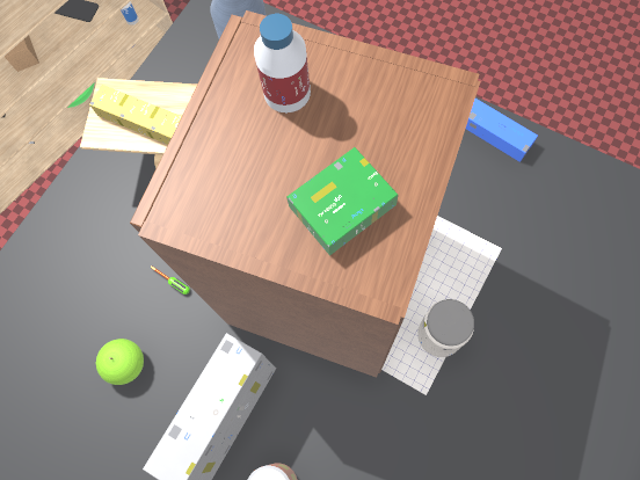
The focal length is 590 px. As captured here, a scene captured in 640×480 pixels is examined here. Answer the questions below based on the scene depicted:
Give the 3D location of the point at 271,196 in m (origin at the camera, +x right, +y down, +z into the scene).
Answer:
(-0.049, -0.044, 0.605)

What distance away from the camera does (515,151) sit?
42.97 inches

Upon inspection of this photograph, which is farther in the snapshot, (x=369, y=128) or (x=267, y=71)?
(x=369, y=128)

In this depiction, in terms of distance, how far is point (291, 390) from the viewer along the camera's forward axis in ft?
3.264

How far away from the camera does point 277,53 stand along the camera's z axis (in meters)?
0.554

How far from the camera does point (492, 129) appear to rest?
109.4 centimetres

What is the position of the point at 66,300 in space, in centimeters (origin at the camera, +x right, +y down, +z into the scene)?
(-45.3, 10.9, 106.4)

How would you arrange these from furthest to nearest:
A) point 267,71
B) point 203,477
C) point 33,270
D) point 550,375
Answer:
point 33,270 → point 550,375 → point 203,477 → point 267,71

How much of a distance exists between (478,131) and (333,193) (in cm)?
63.5

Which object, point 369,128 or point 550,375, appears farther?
point 550,375

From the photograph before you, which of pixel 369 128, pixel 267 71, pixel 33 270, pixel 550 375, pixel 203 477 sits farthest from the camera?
pixel 33 270

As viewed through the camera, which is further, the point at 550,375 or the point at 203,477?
the point at 550,375

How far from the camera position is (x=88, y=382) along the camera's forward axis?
101.5 cm

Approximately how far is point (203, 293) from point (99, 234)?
0.395 metres

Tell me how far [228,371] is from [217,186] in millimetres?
329

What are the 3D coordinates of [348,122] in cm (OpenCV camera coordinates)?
(3.0, -12.4, 62.9)

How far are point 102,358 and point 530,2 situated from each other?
1986 millimetres

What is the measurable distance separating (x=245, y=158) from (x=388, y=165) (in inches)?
5.88

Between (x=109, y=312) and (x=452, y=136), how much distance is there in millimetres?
711

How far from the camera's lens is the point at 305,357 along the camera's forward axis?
39.82 inches

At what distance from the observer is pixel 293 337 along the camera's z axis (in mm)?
899

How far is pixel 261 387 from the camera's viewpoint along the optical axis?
96.7 centimetres

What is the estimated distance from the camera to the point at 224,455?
37.45 inches
